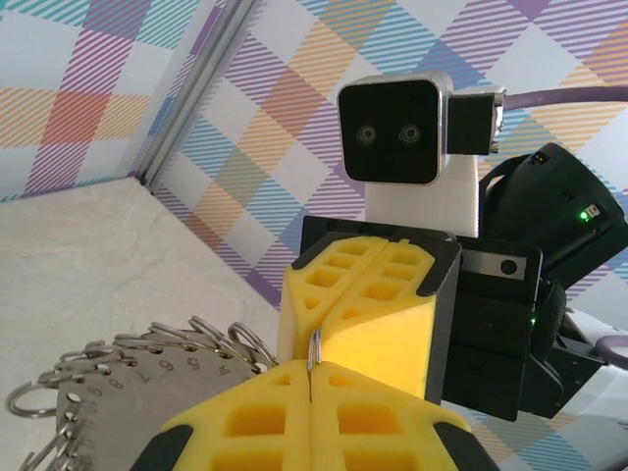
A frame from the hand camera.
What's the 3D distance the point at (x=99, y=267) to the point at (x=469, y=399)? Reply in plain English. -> From the point at (x=99, y=267) to the point at (x=469, y=399) it is 21.1 inches.
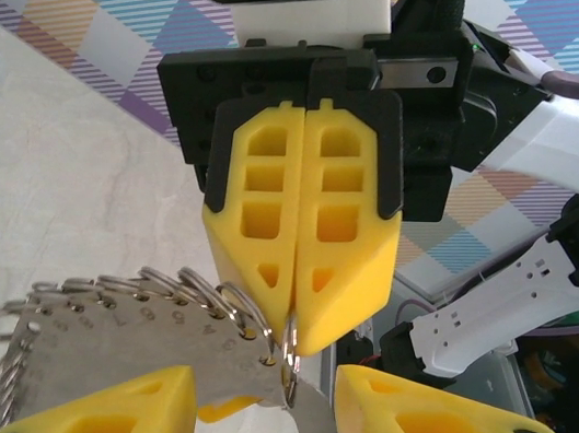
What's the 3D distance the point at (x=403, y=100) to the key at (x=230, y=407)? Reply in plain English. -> From the point at (x=403, y=100) to the key at (x=230, y=407) it is 4.4 inches.
